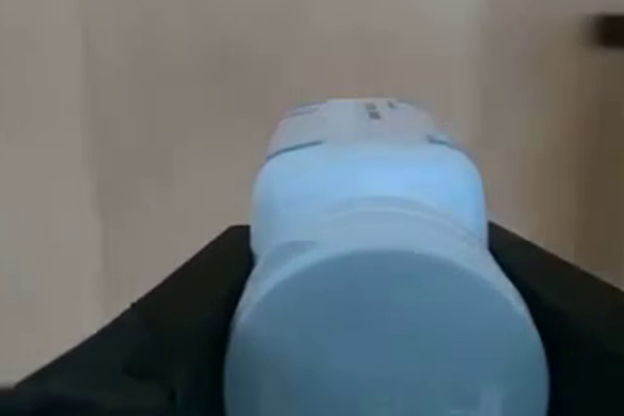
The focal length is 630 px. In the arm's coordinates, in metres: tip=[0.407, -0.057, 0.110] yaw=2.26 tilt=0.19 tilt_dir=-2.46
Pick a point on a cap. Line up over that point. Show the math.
Cap: pixel (257, 330)
Going straight down, the gripper lands at: (354, 257)
Error right in the picture ≈ -0.014 m
Error up in the picture ≈ 0.003 m
Picture right, in the arm's axes = (cos(yaw), sin(yaw)) = (cos(2.26), sin(2.26)) = (-0.636, 0.772)
Picture up, in the arm's axes = (-sin(yaw), cos(yaw)) = (-0.772, -0.636)
Move = error right · picture right + error up · picture up = -0.014 · (-0.636, 0.772) + 0.003 · (-0.772, -0.636) = (0.007, -0.013) m
Target = tip + move = (0.407, -0.057) + (0.007, -0.013) = (0.414, -0.070) m
Distance to move = √(0.007² + (-0.013)²) = 0.015 m
Lined up before moving (within 0.02 m)? 0.015 < 0.02, so yes
